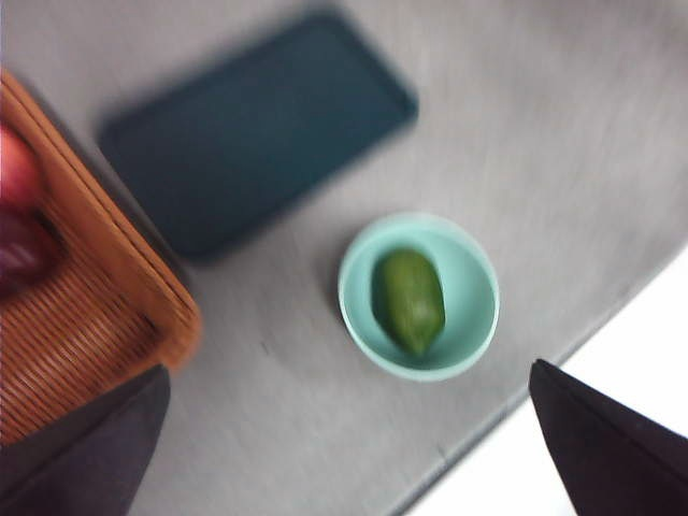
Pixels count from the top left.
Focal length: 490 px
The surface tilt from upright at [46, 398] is 89 degrees.
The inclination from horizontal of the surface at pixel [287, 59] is 0 degrees.
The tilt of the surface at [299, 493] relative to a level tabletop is 0 degrees.
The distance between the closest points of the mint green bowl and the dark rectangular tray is 0.064 m.
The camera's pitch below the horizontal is 70 degrees.
